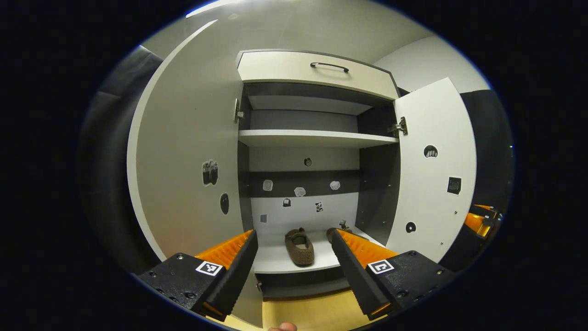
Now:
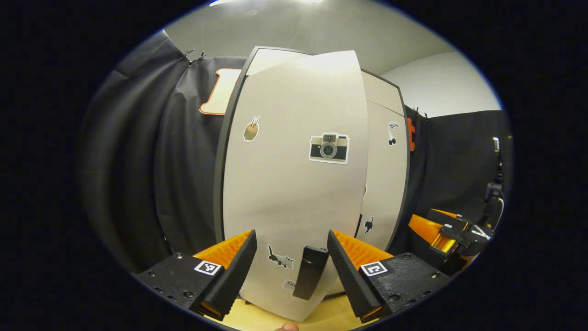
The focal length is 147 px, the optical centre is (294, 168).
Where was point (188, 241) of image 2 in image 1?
hidden
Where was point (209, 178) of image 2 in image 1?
hidden
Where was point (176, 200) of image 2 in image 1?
hidden
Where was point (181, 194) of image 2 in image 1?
hidden
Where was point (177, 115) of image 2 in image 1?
hidden
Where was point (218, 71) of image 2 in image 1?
hidden
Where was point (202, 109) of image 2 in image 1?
hidden
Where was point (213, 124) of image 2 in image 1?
hidden
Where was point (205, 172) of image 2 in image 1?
hidden
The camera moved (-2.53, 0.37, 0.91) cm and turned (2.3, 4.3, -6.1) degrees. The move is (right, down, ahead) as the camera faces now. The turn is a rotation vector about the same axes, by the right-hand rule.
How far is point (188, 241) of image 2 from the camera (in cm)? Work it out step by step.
Match in image 1: hidden, so can't triangulate
Estimated depth ≈ 49.3 cm
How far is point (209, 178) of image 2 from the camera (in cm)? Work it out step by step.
Match in image 1: hidden, so can't triangulate
Estimated depth ≈ 53.9 cm
